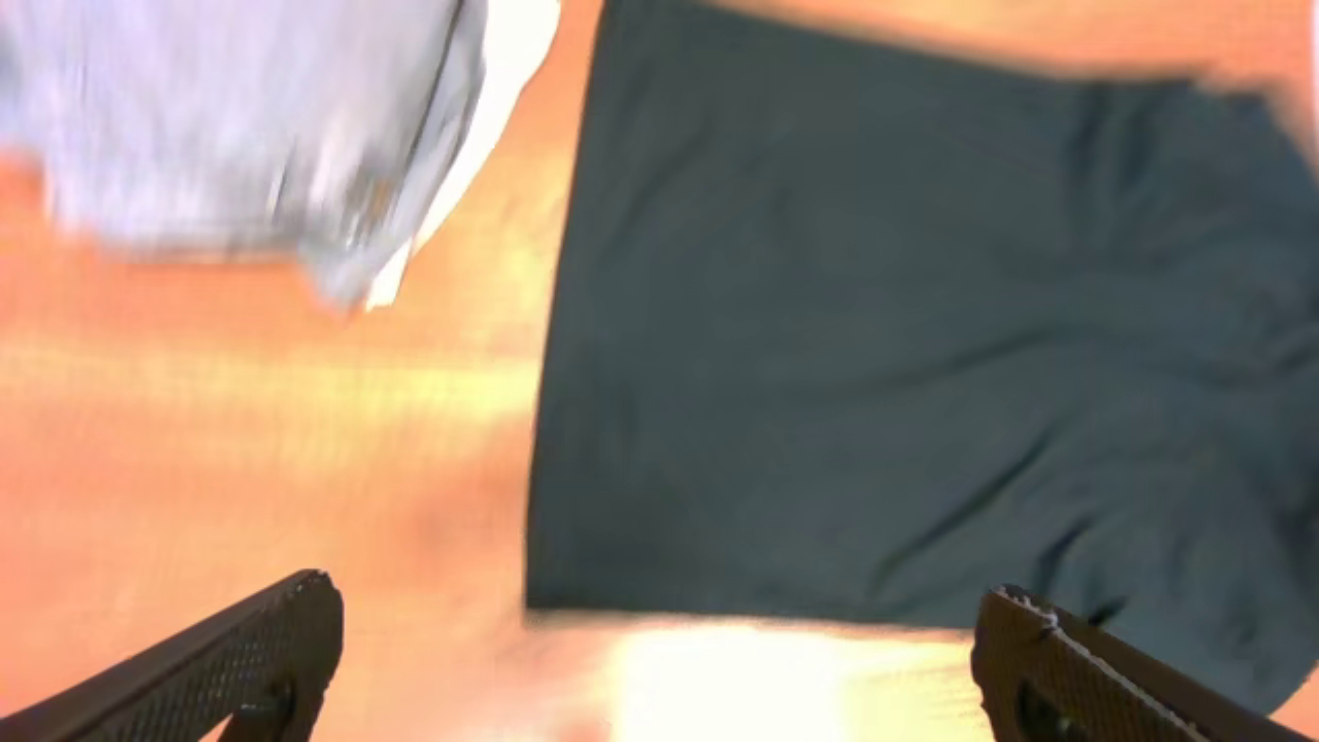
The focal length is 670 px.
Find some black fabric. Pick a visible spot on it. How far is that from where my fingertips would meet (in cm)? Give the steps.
Where the fingertips would meet: at (655, 609), depth ≈ 9.5 cm
Black fabric: at (932, 357), depth ≈ 49.9 cm
Forward = object depth - fingertip depth = 49.9 - 9.5 = 40.4 cm
Right of the fingertips ≈ 20.3 cm
Down from the fingertips ≈ -4.5 cm
Total distance = sqrt(forward^2 + right^2 + down^2) = sqrt(40.4^2 + 20.3^2 + (-4.5)^2) = 45.4 cm
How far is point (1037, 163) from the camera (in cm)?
52.6
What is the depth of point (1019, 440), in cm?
49.5
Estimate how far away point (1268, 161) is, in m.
0.539
